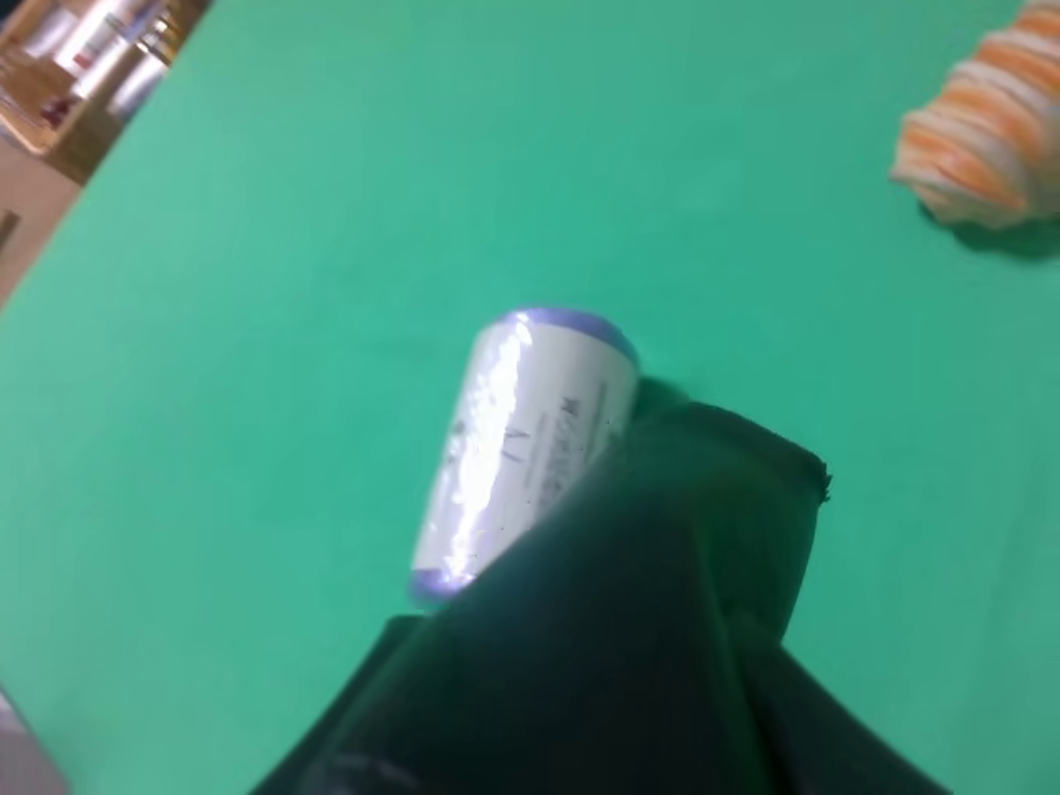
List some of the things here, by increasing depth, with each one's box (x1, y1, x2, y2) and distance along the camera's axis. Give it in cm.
- orange white striped pastry: [891, 0, 1060, 227]; 32.8 cm
- white purple cylindrical container: [411, 308, 639, 605]; 35.2 cm

